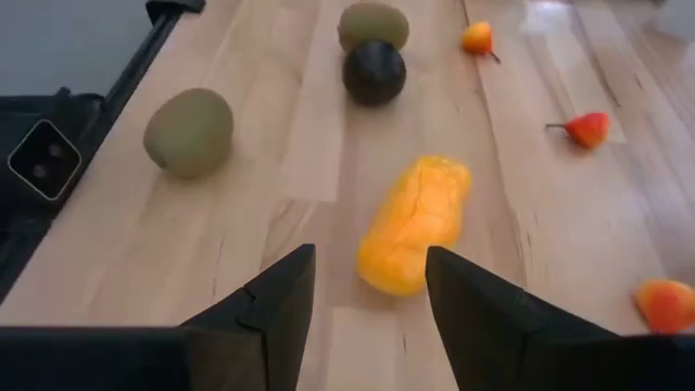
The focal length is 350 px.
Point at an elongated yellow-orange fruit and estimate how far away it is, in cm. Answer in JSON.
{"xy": [418, 222], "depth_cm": 20.6}
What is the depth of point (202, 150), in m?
0.254
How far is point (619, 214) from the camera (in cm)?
28.7
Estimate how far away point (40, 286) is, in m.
0.219
